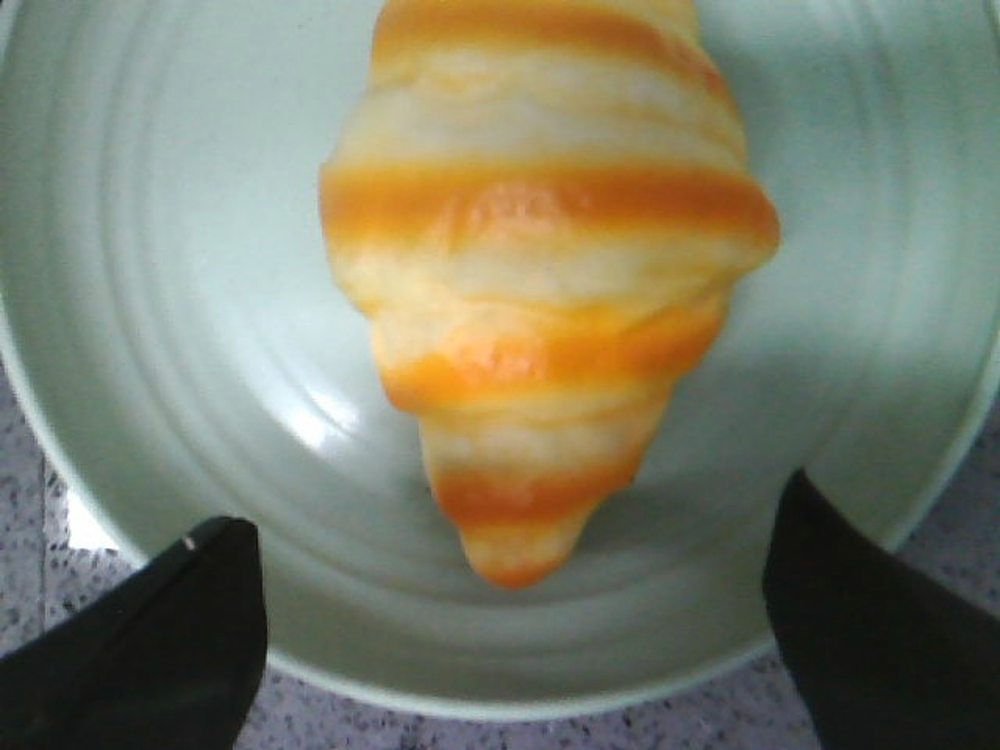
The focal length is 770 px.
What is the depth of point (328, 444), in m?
0.168
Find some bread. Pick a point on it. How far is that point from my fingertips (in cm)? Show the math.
Where the fingertips would meet: at (515, 567), depth ≈ 11.7 cm
Bread: at (547, 217), depth ≈ 11.9 cm
Forward = object depth - fingertip depth = 11.9 - 11.7 = 0.2 cm
Right of the fingertips ≈ 0.5 cm
Down from the fingertips ≈ -5.3 cm
Distance = √(forward² + right² + down²) = √(0.2² + 0.5² + (-5.3)²) = 5.3 cm
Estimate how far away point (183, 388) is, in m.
0.165
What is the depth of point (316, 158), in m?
0.169
